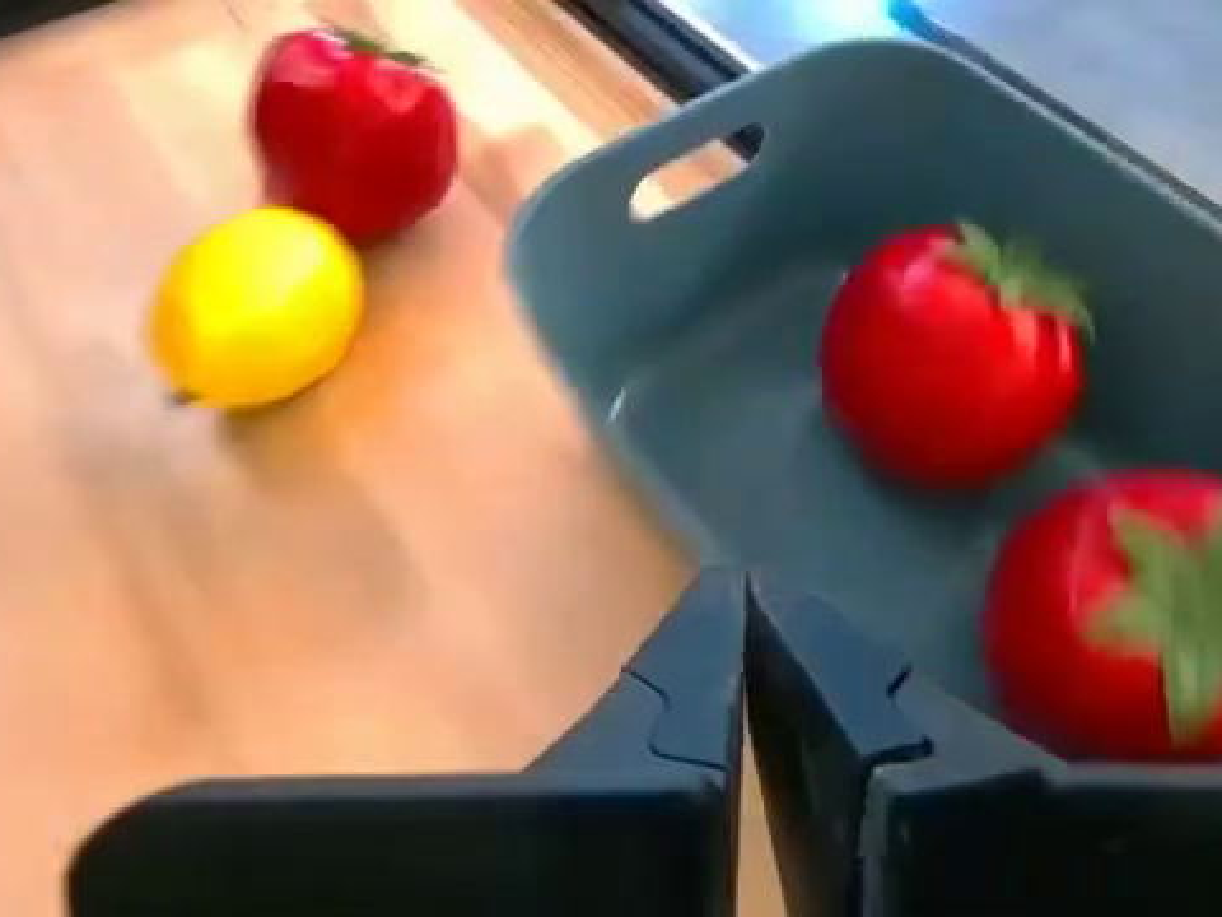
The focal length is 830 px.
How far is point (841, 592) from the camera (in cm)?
23.0
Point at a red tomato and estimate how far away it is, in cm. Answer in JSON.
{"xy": [350, 105], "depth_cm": 25.2}
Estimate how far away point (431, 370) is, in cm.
27.3
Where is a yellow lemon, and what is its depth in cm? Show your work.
Location: (260, 301)
Edge pixels: (158, 363), (354, 254)
Apparent size = √((354 − 158)² + (363 − 254)²) = 224 px
Actual size ≈ 6.3 cm
Distance from the camera = focal length × actual size ÷ apparent size = 830 × 6.3 ÷ 224 = 23.3 cm
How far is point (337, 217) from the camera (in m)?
0.268
